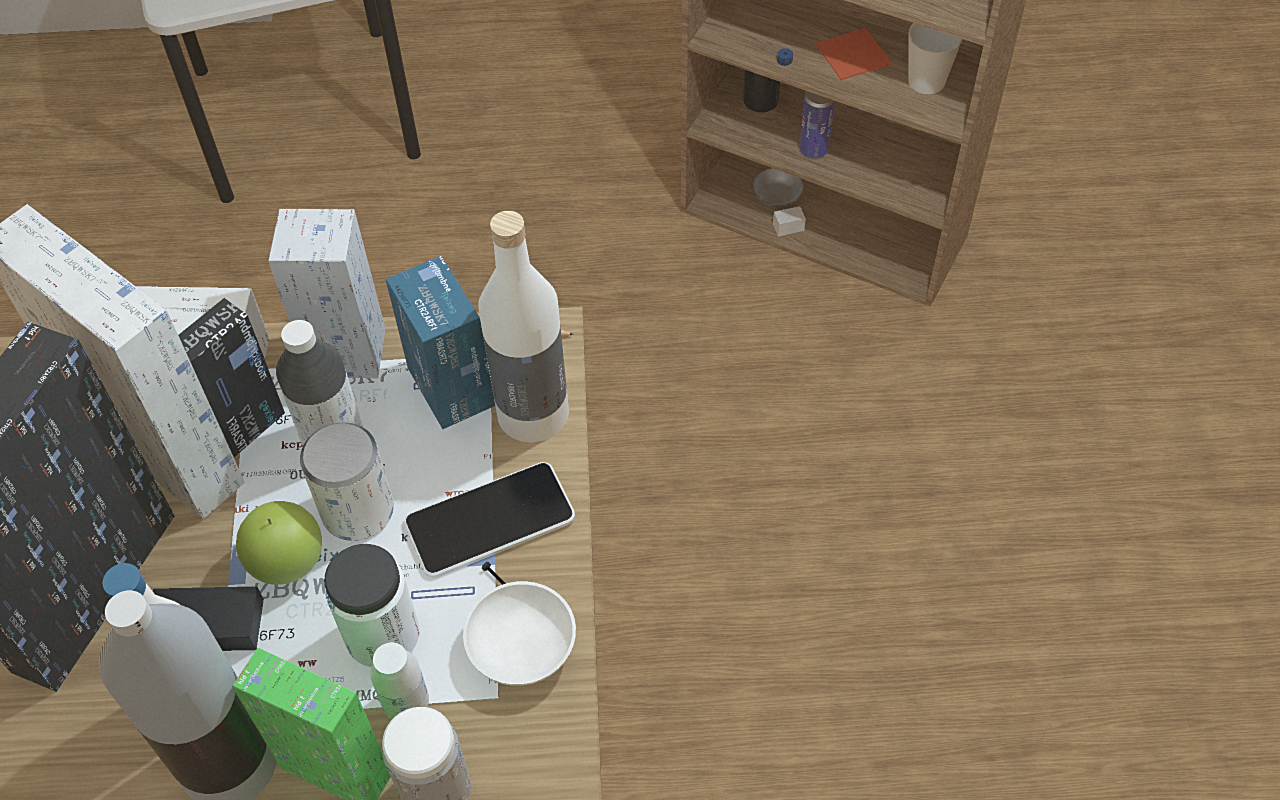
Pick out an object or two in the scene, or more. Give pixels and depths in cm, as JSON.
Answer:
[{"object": "box", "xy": [441, 341], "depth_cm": 144.8}]

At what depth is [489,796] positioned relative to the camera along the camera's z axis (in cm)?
133.7

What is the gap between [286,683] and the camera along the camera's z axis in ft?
3.945

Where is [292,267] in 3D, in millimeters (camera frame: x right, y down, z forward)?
(-339, -129, 1448)

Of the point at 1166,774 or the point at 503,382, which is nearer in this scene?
the point at 503,382

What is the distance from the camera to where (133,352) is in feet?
4.219

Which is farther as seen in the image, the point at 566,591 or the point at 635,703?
the point at 635,703

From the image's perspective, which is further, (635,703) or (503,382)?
(635,703)

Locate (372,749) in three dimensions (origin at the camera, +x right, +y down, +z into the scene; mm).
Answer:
(-230, 301, 1279)

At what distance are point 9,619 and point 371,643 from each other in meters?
0.312

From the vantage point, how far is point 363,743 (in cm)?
125.3

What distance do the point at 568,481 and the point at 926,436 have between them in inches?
48.24

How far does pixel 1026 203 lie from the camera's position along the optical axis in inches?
114.57

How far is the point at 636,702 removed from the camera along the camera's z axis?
2333 mm

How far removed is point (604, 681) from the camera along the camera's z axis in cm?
235.4

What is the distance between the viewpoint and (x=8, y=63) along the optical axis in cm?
318.9

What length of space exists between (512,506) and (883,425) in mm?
1256

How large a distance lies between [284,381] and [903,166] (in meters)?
1.536
